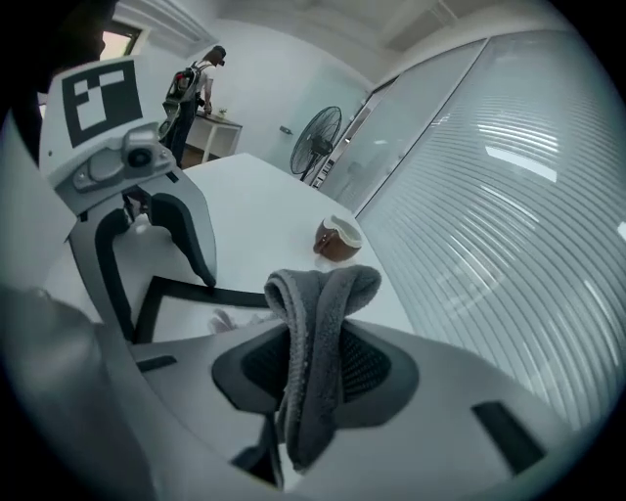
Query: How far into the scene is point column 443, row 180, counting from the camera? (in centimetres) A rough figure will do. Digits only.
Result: 37
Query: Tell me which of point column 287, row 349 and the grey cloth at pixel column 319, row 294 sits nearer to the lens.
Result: point column 287, row 349
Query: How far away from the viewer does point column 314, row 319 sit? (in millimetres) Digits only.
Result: 81
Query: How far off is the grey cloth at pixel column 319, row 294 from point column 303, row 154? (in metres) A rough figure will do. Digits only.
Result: 1.60
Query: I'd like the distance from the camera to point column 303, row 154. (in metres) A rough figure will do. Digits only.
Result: 1.35
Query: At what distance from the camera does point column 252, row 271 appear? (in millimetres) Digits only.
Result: 180
